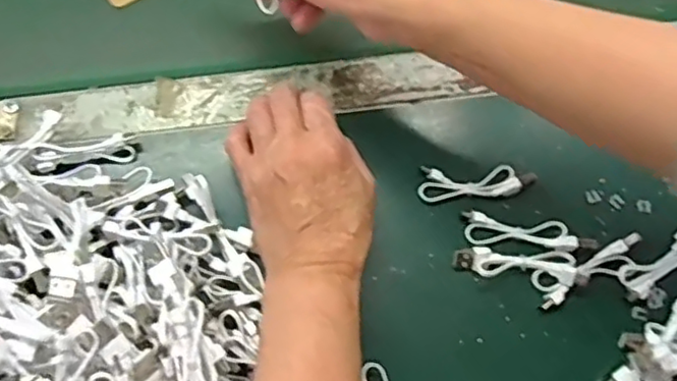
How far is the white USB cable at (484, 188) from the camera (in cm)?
41.6
